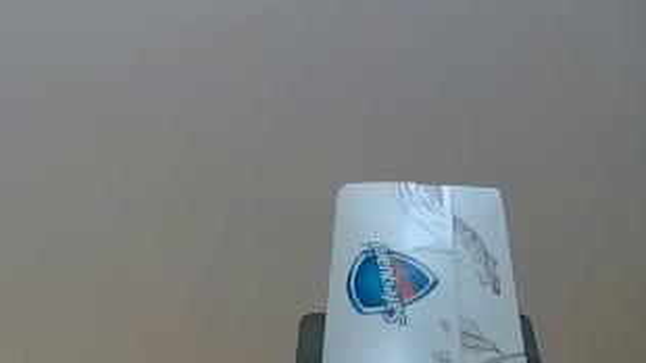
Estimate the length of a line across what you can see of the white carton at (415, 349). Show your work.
Real span ≈ 3.5 cm
Endpoints: (323, 352), (521, 346)
Apparent span = √((521 − 323)² + (352 − 346)²) = 198 px
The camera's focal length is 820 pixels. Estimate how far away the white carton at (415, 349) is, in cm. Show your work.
Depth = focal length × real span / apparent span = 820 × 3.5 / 198 = 14.5 cm
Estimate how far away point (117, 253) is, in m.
0.461
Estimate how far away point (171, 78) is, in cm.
44.5
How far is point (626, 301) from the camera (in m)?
0.386
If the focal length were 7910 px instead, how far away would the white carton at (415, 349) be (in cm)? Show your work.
Depth = focal length × real span / apparent span = 7910 × 3.5 / 198 = 139.8 cm
